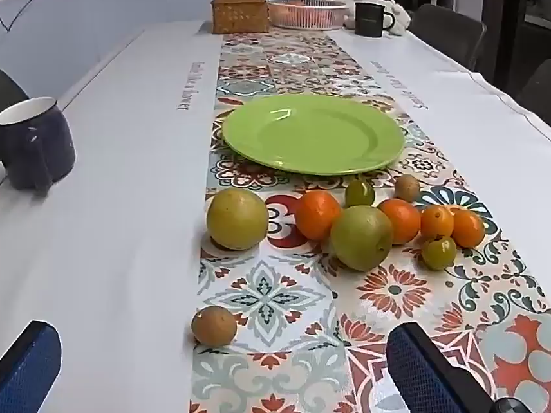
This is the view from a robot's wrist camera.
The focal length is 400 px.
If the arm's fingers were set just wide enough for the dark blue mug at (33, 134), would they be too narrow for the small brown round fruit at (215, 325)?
no
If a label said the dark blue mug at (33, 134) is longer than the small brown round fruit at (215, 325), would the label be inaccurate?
no
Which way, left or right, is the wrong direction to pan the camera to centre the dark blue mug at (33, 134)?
right
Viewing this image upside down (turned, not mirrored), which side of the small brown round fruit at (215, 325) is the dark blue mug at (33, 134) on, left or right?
right
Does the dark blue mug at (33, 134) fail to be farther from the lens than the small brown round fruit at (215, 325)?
no
